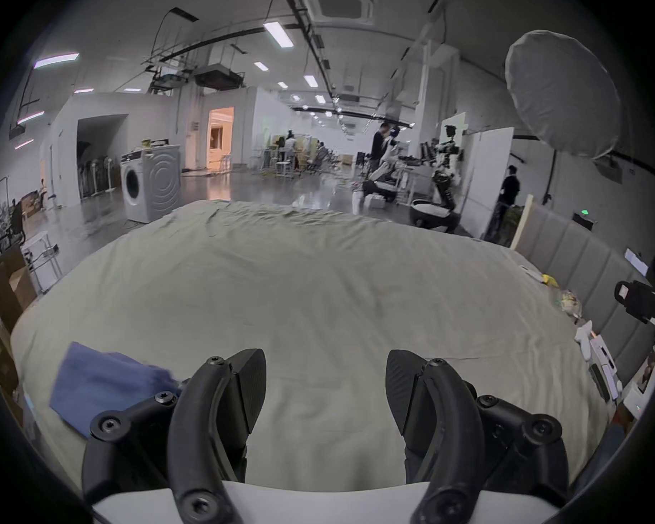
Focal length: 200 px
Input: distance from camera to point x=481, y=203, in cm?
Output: The depth is 242.0 centimetres.
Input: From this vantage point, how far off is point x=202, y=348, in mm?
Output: Maybe 258 millimetres.
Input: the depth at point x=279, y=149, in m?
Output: Its depth is about 5.171 metres.
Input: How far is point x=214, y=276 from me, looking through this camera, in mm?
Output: Looks like 417 millimetres.
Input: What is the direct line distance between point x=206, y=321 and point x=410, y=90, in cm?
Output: Estimated: 769.2 centimetres.
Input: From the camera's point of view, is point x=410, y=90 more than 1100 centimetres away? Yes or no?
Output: no
